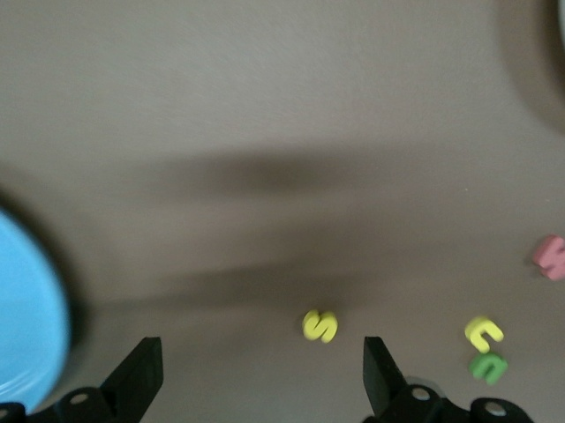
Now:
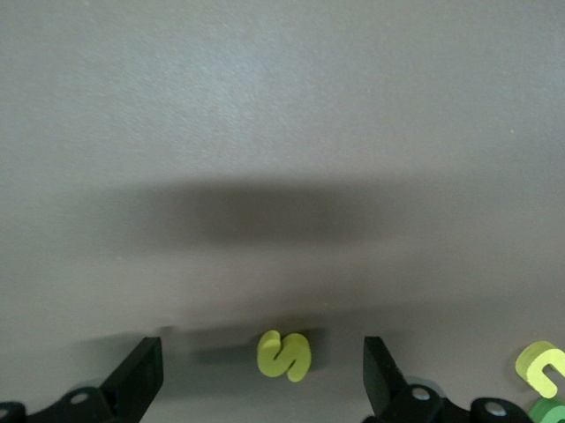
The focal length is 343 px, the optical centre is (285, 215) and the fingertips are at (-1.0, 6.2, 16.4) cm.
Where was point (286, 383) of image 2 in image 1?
[320, 344]
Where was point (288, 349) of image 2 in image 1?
[323, 321]
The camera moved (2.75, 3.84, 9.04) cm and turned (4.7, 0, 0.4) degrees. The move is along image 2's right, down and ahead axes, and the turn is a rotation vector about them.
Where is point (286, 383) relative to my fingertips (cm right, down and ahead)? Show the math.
Match in image 1: (320, 344)
Lens distortion: small
Corrected for the turn = (320, 344) rotated by (-4.7, 0, -0.4) degrees = (322, 377)
Shift in x = 322 - 286 = 36 px
Pixels from centre = 322 - 285 = 37 px
Depth = (focal length · move right - pixels from centre · move ahead) / shift = (343 · 2.75 - 37 · 9.04) / 36 = (943.25 - 334.48) / 36 = 608.77 / 36 = 16.9 cm
Right of the camera = (x - centre x) · depth / focal length = (286 - 285) · 16.9 / 343 = 0.0 cm
Down from the camera = (y - centre y) · depth / focal length = (383 - 215) · 16.9 / 343 = 8.3 cm
Offset = (right, down, depth) - fingertips = (0.0, 8.3, 16.9) - (-1.0, 6.2, 16.4) = (1.0, 2.1, 0.5) cm
Would closing now pinch that exact spot? no
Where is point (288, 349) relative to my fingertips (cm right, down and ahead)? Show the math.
Match in image 1: (323, 321)
Lens distortion: small
Corrected for the turn = (323, 321) rotated by (-4.7, 0, -0.4) degrees = (325, 352)
Shift in x = 325 - 288 = 37 px
Pixels from centre = 325 - 285 = 40 px
Depth = (focal length · move right - pixels from centre · move ahead) / shift = (343 · 2.75 - 40 · 9.04) / 37 = (943.25 - 361.6) / 37 = 581.65 / 37 = 15.7 cm
Right of the camera = (x - centre x) · depth / focal length = (288 - 285) · 15.7 / 343 = 0.1 cm
Down from the camera = (y - centre y) · depth / focal length = (349 - 215) · 15.7 / 343 = 6.1 cm
Offset = (right, down, depth) - fingertips = (0.1, 6.1, 15.7) - (-1.0, 6.2, 16.4) = (1.1, -0.1, -0.7) cm
Would closing now pinch that exact spot? yes
